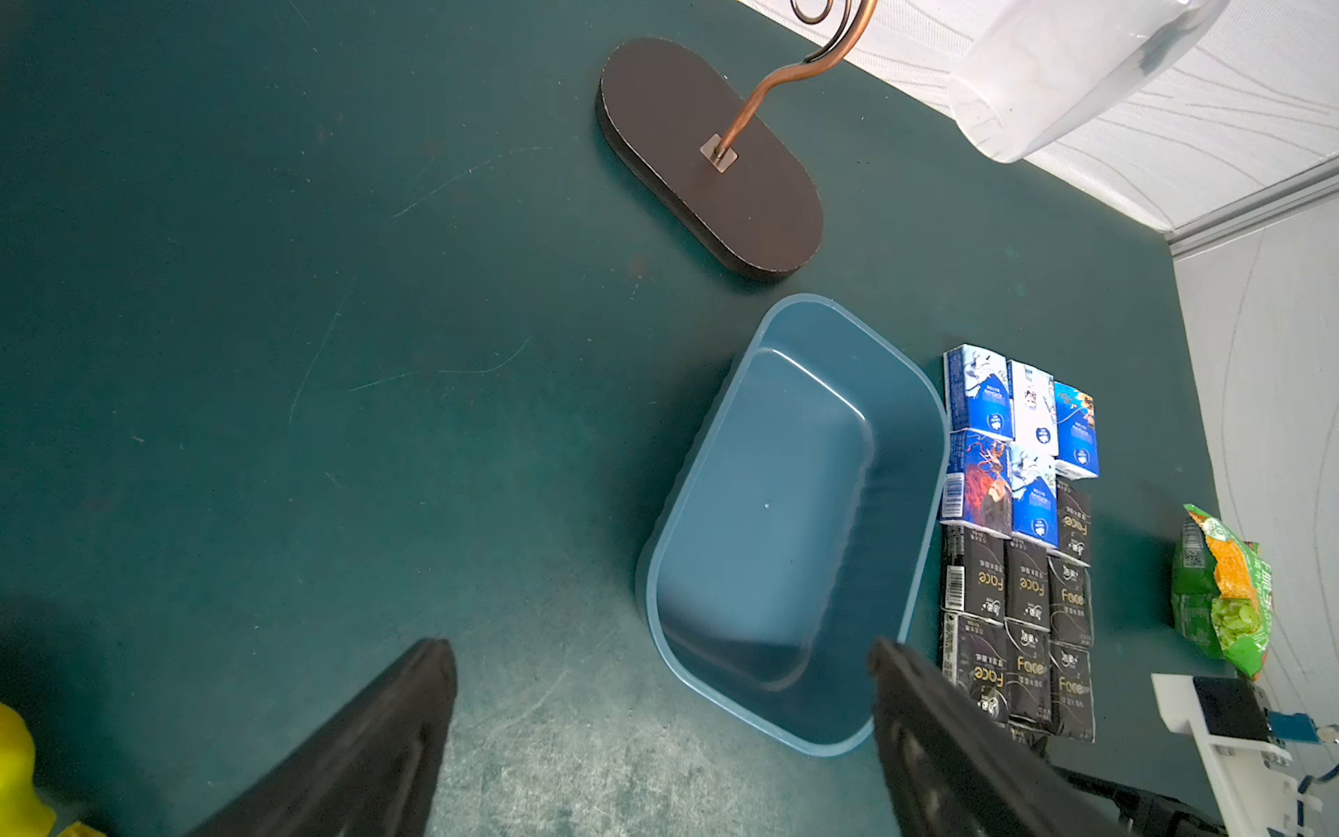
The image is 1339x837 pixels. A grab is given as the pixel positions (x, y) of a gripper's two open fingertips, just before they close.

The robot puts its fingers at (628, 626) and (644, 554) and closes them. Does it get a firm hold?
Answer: No

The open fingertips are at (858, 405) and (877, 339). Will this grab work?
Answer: Yes

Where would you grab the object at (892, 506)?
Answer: [[653, 439], [716, 478]]

